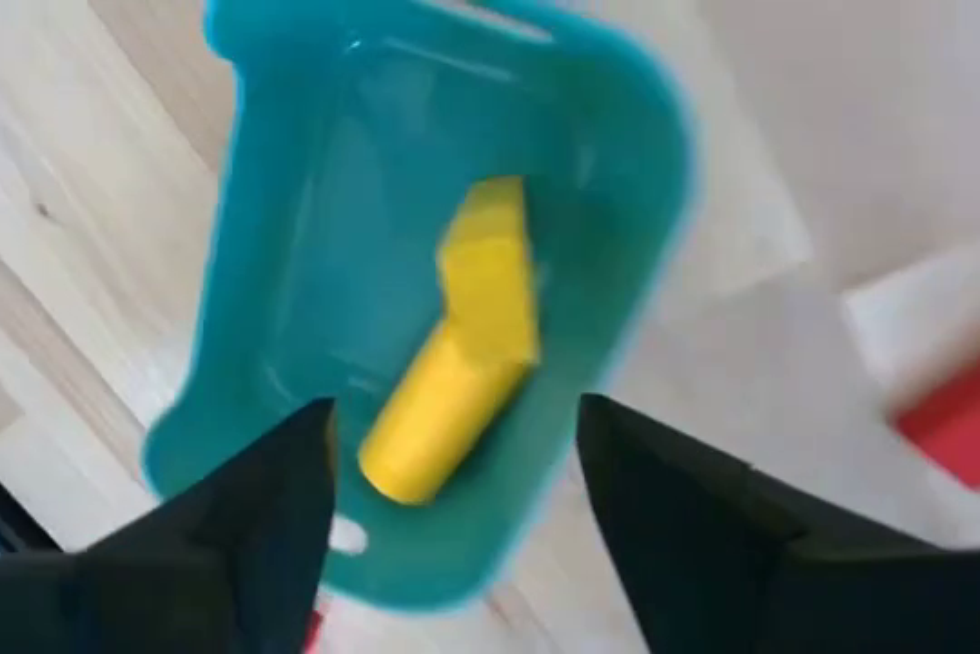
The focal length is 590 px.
Operator: For 'the gripper does not have the red block at (x=940, y=424) on its ___ side' to be inaccurate in the camera view, which word goes in the blank, right or left?
Robot: right
Operator: Suppose a robot drags the red block at (x=940, y=424) a little to the left. Relative to the image, is that toward the centre or away from the centre?
Robot: toward the centre
